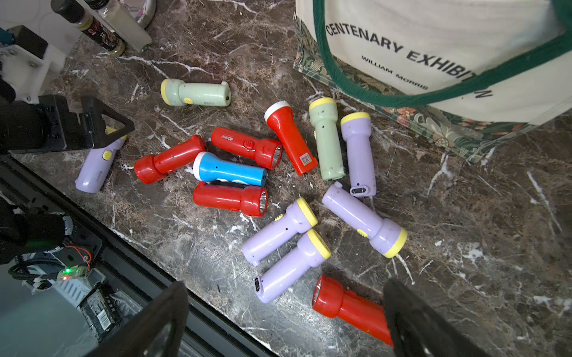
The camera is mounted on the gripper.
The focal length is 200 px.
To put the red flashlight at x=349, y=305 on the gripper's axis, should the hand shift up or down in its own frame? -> Move the gripper down.
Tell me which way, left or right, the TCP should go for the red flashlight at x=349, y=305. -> Right, as far as I can tell.
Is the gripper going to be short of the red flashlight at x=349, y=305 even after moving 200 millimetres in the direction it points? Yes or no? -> No.
